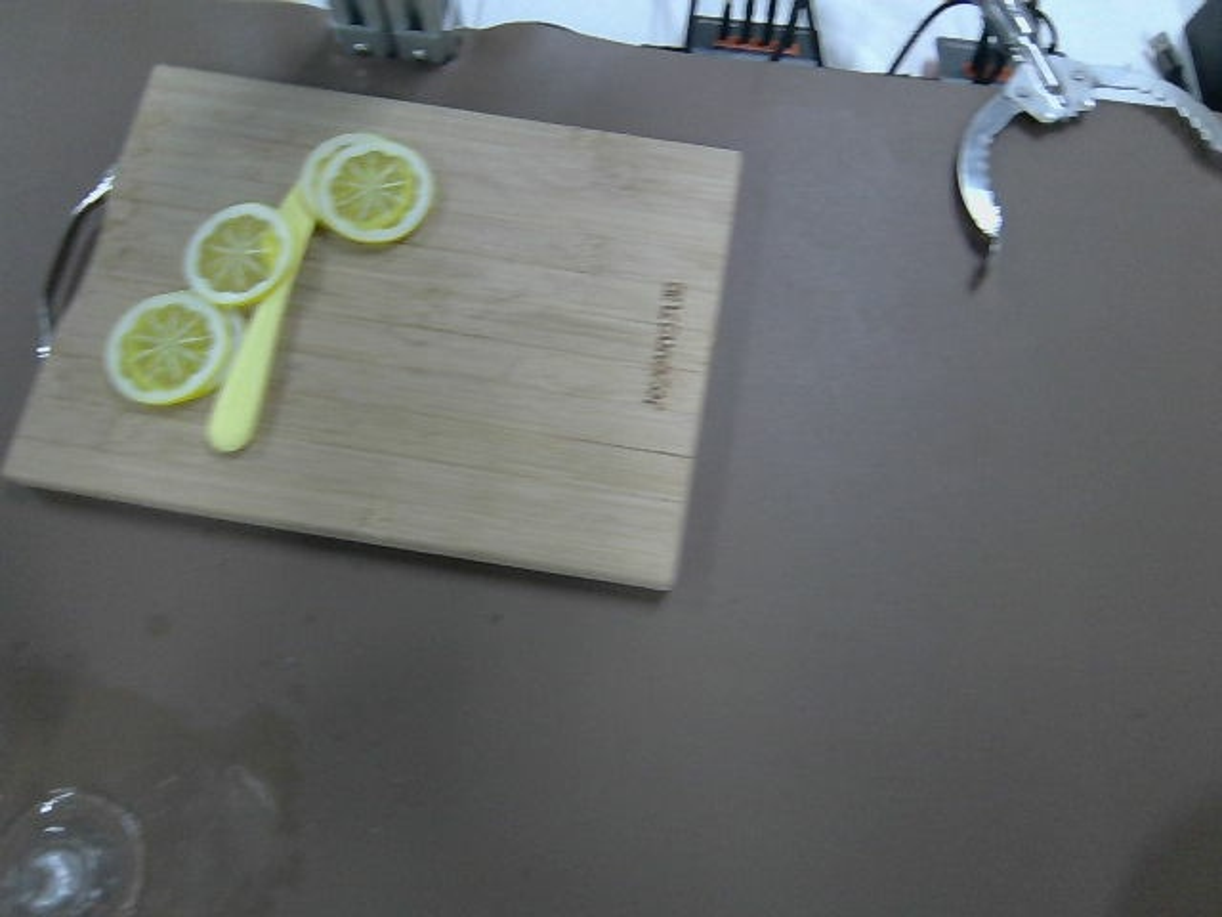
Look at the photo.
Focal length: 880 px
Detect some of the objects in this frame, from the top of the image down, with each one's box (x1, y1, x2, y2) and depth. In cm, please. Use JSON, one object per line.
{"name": "wooden cutting board", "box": [4, 67, 739, 588], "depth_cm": 43.6}
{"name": "lemon slice", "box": [298, 132, 384, 216], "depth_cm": 46.1}
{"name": "lemon slice", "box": [315, 138, 435, 243], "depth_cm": 45.8}
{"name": "yellow knife", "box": [206, 185, 315, 453], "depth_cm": 42.0}
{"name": "lemon slice", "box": [183, 203, 292, 308], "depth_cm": 44.7}
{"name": "lemon slice", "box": [105, 290, 233, 405], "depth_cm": 43.1}
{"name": "clear glass", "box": [0, 789, 143, 917], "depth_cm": 38.7}

